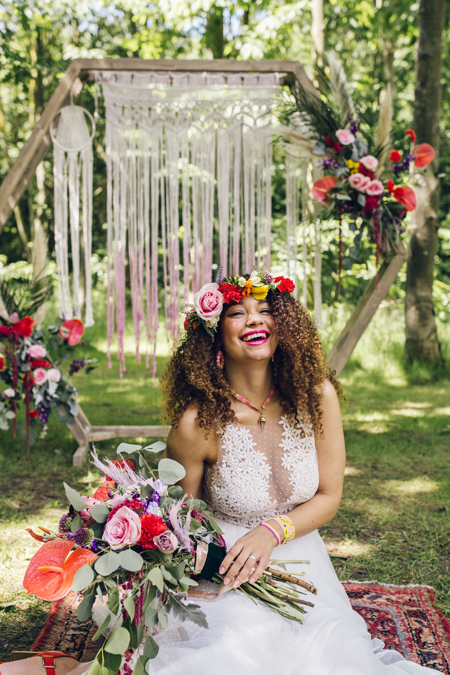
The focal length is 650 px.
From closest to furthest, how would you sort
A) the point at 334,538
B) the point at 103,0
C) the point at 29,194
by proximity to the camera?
the point at 334,538, the point at 103,0, the point at 29,194

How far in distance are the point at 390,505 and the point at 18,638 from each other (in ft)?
6.73

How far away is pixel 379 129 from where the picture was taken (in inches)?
136

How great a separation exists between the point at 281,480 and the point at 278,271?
5844 mm

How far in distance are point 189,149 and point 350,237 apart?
4.30 m

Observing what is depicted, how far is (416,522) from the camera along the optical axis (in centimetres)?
329

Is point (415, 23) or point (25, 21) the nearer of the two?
point (25, 21)

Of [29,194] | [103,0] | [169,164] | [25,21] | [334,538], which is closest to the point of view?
[334,538]

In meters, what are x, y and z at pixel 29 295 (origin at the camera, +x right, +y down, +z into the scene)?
(-1.20, -0.26, 4.00)

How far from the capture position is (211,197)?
3.82 m

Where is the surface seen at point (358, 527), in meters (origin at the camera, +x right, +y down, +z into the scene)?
(0.67, 0.95, 3.25)

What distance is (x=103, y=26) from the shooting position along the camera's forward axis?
1205 cm

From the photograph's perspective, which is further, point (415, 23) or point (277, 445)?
point (415, 23)

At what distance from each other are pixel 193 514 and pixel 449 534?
1.81 m

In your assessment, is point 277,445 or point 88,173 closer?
point 277,445

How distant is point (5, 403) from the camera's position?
415 centimetres

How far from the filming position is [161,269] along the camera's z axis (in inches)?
335

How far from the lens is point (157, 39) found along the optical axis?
9343 millimetres

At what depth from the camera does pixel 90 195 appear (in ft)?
12.0

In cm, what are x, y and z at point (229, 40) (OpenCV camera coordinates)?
(8, -458, 1011)

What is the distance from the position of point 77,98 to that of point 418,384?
421 centimetres

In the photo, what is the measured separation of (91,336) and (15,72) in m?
3.37

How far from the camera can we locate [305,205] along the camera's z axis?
3767mm
